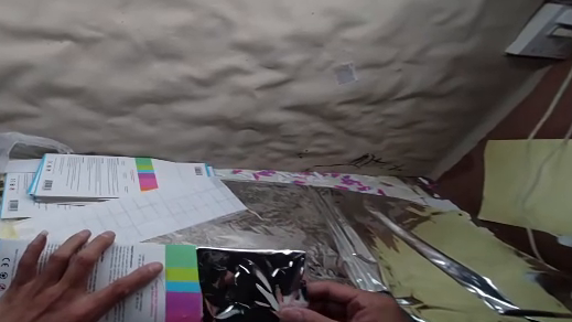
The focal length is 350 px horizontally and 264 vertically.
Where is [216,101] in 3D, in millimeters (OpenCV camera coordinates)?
(-111, -131, 568)

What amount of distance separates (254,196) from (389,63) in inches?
13.98

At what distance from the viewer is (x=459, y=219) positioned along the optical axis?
78.2 centimetres

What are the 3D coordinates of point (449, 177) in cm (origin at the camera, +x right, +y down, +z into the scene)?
(31.0, 4.3, 89.4)

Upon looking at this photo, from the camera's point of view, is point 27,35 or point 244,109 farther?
point 244,109

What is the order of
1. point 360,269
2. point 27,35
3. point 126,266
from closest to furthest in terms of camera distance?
1. point 126,266
2. point 27,35
3. point 360,269

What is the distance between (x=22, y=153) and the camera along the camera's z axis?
1.690 ft

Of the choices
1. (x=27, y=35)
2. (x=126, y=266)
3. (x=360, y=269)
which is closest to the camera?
(x=126, y=266)

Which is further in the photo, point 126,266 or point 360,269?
point 360,269

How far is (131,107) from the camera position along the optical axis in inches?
21.02

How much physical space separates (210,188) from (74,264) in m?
0.355

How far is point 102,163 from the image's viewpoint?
55.3cm

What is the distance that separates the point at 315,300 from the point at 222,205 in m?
0.260

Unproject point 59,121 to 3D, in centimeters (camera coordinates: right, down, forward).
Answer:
(-37.3, -9.1, 50.1)

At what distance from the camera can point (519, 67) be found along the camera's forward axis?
28.40 inches

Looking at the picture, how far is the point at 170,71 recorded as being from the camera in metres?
0.501

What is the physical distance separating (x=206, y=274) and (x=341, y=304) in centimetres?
12.9

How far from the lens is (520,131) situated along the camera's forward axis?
752mm

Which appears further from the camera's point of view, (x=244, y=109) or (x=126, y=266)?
(x=244, y=109)

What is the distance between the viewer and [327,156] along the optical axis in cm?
78.5

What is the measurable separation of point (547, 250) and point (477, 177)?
18.2 centimetres

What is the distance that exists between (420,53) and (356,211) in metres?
0.351

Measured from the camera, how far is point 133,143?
59.0cm
